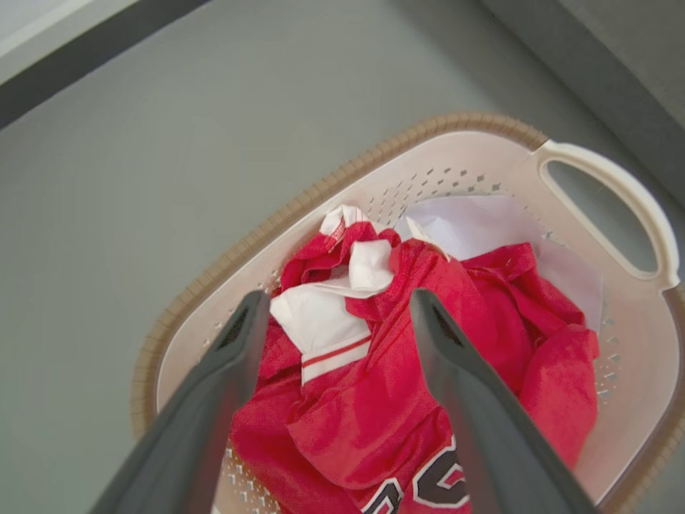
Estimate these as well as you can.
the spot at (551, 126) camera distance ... 401 mm
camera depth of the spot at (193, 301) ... 195 mm
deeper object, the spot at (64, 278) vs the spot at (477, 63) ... The spot at (477, 63)
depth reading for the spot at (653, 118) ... 300 mm
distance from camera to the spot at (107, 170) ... 355 mm
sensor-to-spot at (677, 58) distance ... 259 mm
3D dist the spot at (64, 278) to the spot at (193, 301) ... 222 mm
